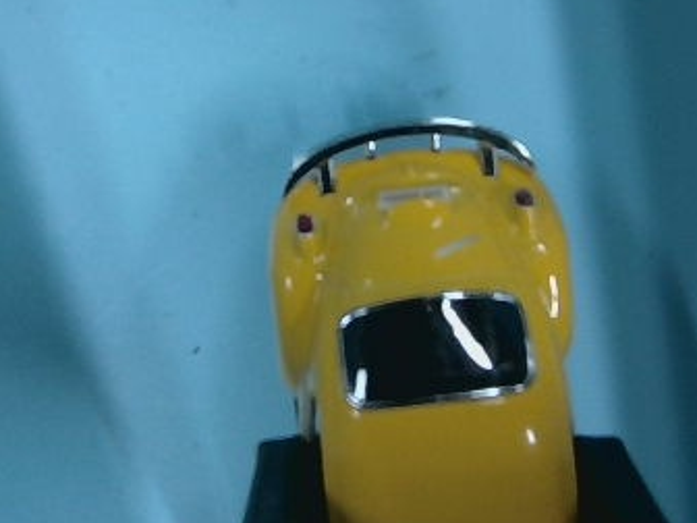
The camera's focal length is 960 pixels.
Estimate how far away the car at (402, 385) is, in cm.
14.7
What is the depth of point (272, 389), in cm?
19.1
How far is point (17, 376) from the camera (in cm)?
18.7
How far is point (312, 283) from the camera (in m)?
0.149
